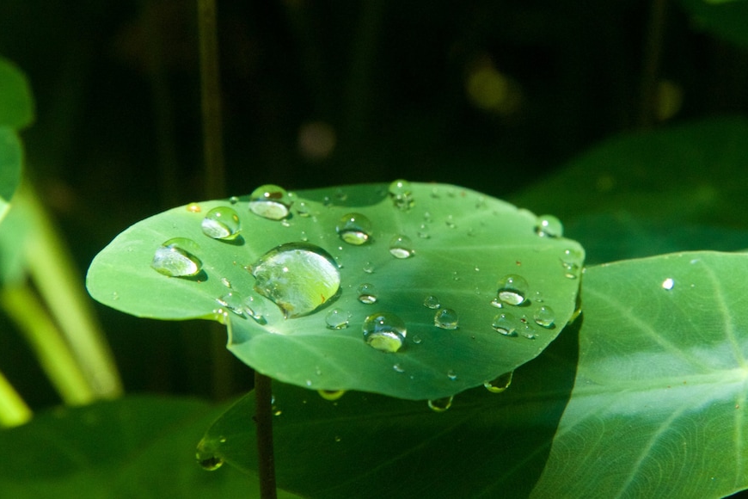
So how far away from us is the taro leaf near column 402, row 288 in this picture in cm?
About 18.4 centimeters.

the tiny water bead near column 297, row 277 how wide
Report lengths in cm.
About 1.5 centimeters.

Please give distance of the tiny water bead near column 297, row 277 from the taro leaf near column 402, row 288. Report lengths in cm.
About 1.9 centimeters.

